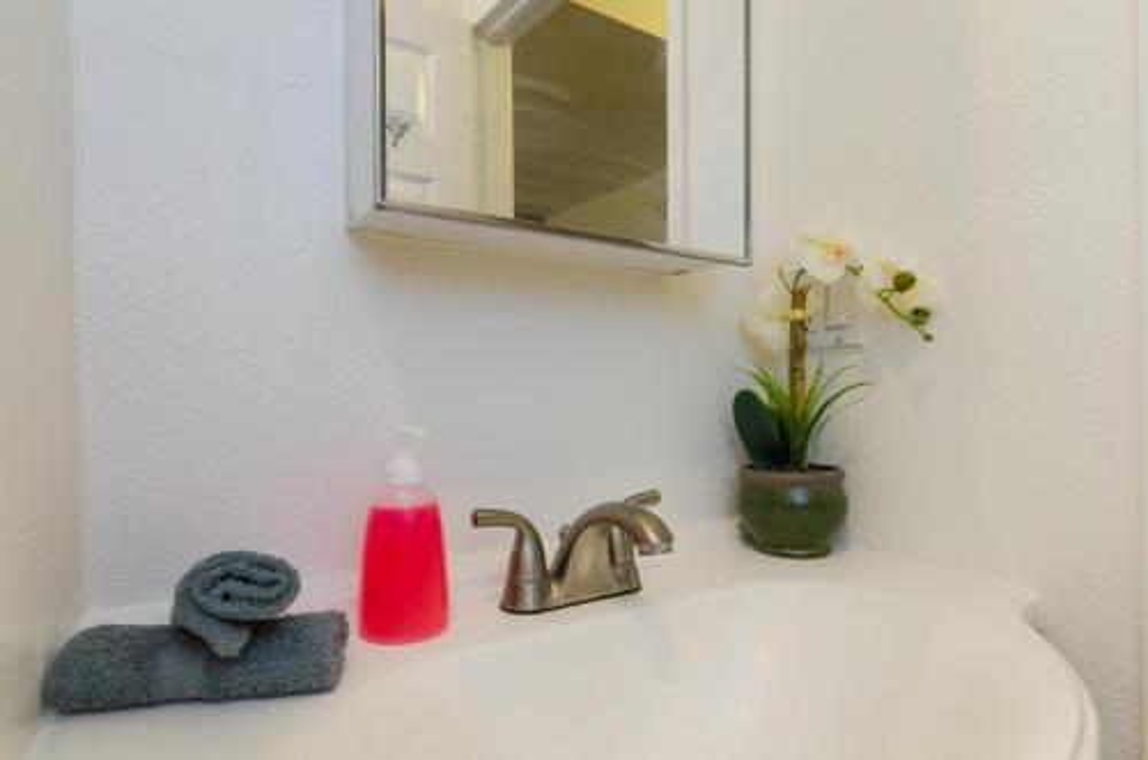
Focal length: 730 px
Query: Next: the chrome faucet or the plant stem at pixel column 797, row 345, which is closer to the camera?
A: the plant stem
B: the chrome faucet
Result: B
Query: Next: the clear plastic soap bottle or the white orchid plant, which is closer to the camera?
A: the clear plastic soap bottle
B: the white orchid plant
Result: A
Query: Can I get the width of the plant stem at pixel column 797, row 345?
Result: 1.9cm
